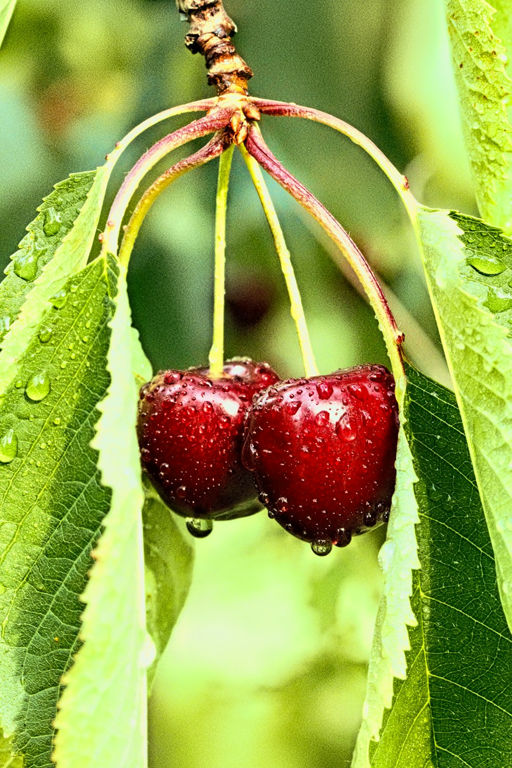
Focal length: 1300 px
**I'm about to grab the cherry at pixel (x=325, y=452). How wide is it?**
Probably around 2.3 cm.

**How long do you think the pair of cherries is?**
I'd guess 4.1 cm.

